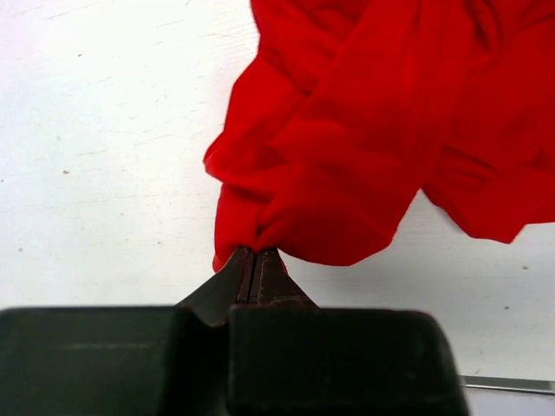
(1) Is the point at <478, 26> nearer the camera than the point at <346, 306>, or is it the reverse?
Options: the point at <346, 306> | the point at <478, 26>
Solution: the point at <478, 26>
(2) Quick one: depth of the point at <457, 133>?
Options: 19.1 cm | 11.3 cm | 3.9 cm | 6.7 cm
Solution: 19.1 cm
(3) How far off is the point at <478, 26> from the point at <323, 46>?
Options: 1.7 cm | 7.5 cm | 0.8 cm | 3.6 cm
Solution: 7.5 cm
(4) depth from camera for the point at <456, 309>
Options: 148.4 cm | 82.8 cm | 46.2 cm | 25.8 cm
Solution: 25.8 cm
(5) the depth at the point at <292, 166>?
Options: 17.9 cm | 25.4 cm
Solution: 17.9 cm
